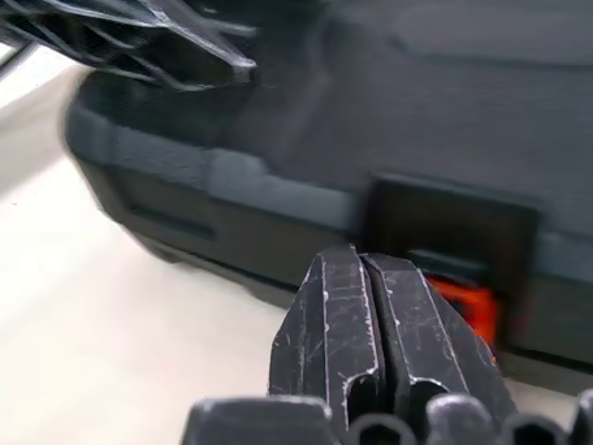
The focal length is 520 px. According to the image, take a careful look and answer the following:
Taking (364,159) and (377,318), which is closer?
(377,318)

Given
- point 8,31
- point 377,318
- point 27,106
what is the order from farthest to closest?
point 27,106
point 8,31
point 377,318

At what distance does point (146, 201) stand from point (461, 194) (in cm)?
8.4

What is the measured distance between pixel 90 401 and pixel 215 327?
0.045 m

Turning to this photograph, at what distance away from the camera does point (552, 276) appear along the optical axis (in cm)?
9.3

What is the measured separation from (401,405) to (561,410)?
3.33 inches

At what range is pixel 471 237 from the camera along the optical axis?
104 mm

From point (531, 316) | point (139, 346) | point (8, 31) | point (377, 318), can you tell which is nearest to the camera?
point (377, 318)

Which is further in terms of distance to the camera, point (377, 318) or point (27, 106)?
point (27, 106)

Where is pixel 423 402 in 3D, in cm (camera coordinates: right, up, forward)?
(1.5, -2.2, 6.0)

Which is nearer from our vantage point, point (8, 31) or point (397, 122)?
point (397, 122)

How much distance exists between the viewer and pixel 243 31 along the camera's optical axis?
0.491 feet

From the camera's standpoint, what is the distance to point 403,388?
6.1 cm

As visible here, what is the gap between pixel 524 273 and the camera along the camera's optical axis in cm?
9.7

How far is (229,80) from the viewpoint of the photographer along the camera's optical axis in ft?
0.440

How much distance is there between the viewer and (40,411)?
0.161 meters

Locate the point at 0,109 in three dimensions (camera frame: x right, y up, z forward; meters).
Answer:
(-0.143, 0.054, 0.256)

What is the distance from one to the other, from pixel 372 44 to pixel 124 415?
5.11 inches

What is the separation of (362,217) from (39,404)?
0.125m

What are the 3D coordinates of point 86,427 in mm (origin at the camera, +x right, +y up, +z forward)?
(-64, -63, 155)

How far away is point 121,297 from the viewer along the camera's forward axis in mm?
181

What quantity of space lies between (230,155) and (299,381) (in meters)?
0.072

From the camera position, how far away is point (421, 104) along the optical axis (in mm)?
120
